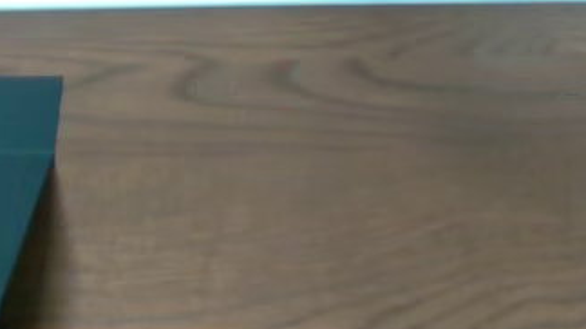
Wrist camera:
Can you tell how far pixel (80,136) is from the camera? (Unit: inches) 21.0 inches.
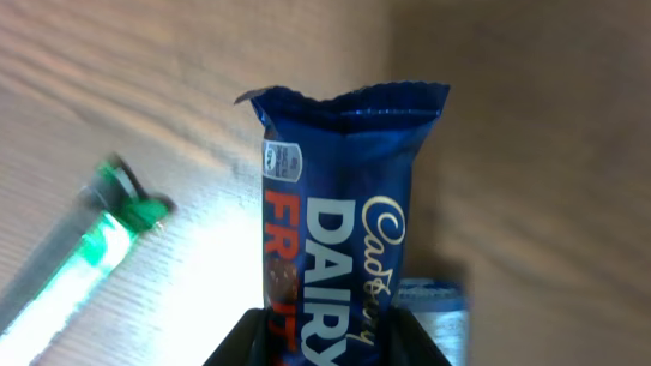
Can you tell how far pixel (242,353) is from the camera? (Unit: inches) 2.6 inches.
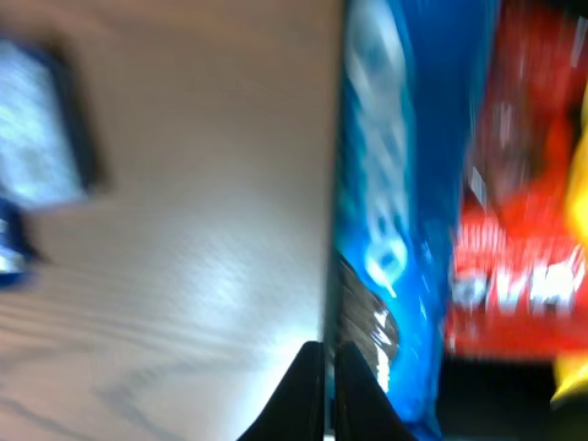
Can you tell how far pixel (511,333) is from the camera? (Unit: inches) 6.4 inches.
